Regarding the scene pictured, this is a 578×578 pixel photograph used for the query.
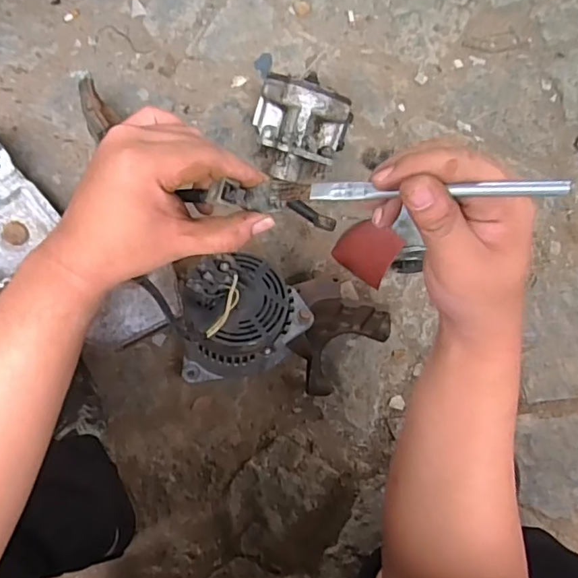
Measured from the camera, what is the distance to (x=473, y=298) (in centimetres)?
31.1

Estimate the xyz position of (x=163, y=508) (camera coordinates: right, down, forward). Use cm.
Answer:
(-17.4, 30.4, 71.8)

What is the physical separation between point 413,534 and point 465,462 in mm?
76

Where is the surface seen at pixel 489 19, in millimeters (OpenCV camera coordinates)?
(342, -459, 903)

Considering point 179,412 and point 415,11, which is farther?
point 415,11

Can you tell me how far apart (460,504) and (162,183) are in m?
0.299

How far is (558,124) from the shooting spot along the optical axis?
87.8cm

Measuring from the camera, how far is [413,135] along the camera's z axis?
850 mm

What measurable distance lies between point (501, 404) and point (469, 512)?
82mm

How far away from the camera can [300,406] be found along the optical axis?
0.771 m

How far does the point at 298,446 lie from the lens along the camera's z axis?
755mm

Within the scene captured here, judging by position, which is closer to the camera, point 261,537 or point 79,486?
point 79,486

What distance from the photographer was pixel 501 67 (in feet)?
2.924

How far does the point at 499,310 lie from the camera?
324mm

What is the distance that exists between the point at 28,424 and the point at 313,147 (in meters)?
0.564

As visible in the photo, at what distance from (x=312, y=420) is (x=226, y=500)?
0.540 ft

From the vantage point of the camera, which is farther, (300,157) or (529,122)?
(529,122)

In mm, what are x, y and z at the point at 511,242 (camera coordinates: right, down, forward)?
(124, -26, 293)

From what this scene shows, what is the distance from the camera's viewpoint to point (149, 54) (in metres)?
0.843

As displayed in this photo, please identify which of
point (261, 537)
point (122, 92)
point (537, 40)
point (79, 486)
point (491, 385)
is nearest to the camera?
point (491, 385)

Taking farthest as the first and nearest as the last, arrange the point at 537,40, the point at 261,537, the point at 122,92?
the point at 537,40
the point at 122,92
the point at 261,537

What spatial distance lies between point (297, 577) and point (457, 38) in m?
0.873

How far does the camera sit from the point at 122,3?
849 mm
